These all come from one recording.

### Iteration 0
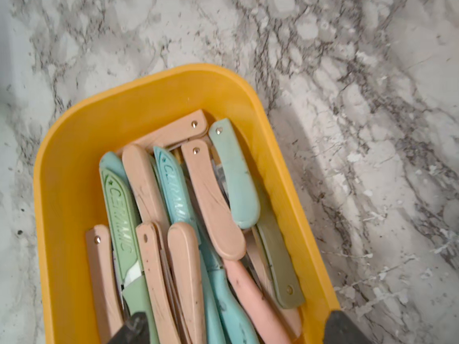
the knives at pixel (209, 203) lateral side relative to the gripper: left

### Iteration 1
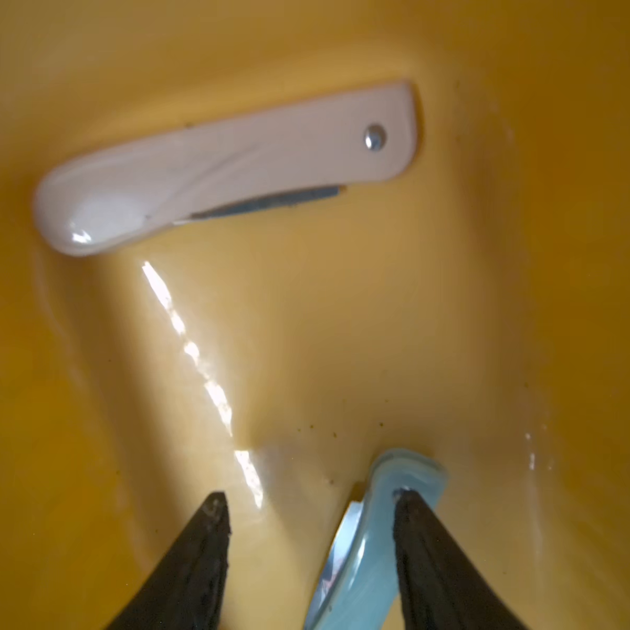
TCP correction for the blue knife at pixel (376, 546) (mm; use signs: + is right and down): [23, 25]
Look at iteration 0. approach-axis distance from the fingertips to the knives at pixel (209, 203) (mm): 112
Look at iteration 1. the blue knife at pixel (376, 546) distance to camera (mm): 113
